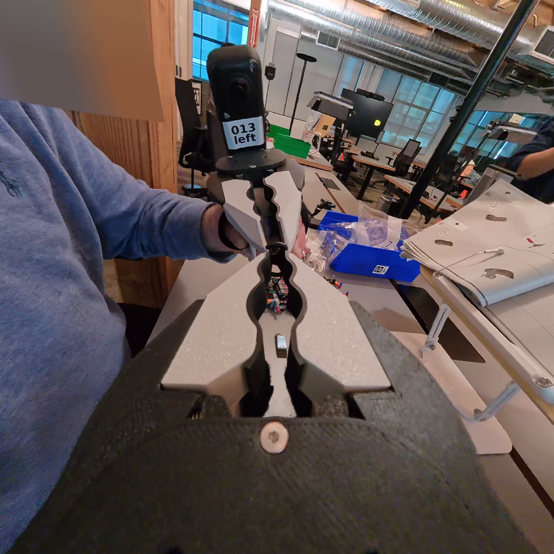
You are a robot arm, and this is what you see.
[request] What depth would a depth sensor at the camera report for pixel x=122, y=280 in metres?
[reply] 0.858
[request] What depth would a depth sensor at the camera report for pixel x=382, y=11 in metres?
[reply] 4.764
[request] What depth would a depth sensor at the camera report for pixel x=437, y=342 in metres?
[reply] 0.525
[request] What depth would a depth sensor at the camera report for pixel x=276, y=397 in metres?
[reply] 0.351
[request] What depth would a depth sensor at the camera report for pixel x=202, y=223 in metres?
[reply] 0.357
